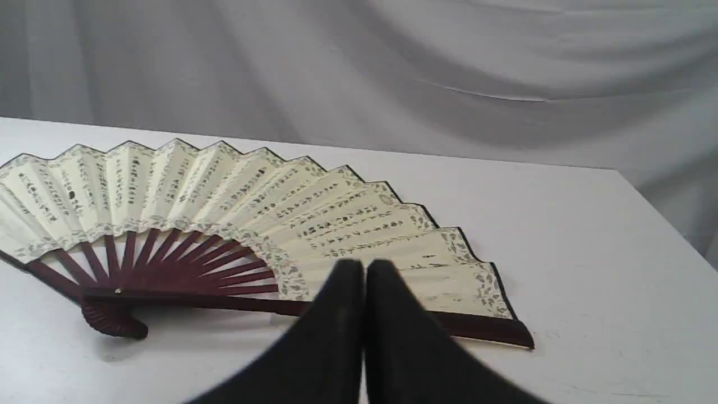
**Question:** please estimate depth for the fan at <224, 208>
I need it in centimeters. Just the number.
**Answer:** 50.8

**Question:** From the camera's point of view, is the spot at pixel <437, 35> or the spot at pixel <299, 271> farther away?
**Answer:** spot at pixel <437, 35>

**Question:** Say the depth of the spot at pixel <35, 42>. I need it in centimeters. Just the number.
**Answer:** 132.4

